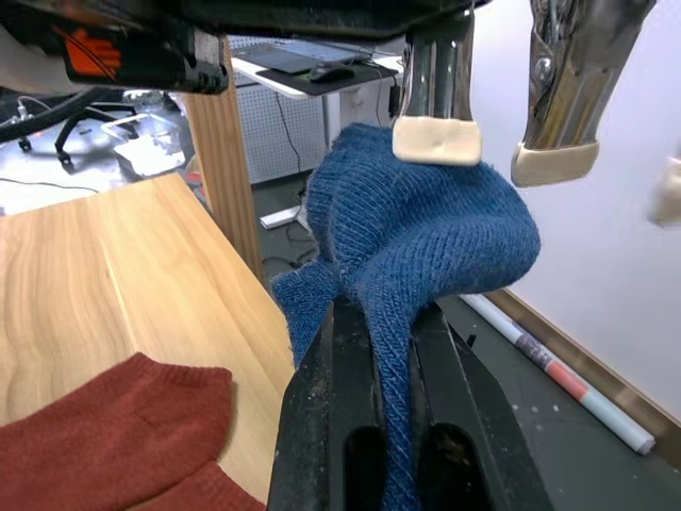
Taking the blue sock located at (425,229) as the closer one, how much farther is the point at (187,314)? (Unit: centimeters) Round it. Close to 24 centimetres.
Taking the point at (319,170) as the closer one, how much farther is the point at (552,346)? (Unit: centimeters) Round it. Close to 89 centimetres.
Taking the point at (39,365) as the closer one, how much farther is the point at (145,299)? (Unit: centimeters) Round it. Close to 5 centimetres.
